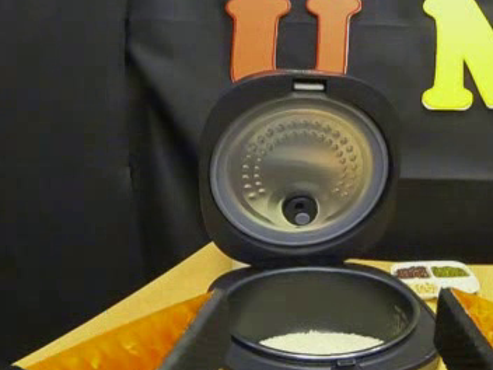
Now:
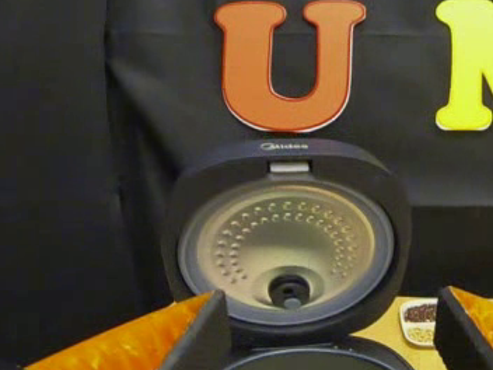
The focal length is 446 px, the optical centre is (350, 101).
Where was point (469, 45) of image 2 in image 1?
[452, 35]
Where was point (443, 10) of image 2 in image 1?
[429, 4]
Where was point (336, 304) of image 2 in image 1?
[339, 226]
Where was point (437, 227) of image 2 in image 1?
[423, 199]
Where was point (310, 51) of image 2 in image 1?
[311, 38]
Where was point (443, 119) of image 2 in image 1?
[428, 100]
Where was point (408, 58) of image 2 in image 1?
[397, 45]
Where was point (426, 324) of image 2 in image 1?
[418, 282]
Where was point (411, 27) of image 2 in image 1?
[400, 19]
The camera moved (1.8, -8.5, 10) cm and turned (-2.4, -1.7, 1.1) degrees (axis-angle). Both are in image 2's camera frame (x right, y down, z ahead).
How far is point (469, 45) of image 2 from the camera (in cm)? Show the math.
Match in image 1: (452, 35)
Lens distortion: too large to triangulate
Estimated depth: about 82.0 cm
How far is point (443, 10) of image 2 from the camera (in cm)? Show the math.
Match in image 1: (429, 4)
Lens distortion: too large to triangulate
Estimated depth: about 82.9 cm
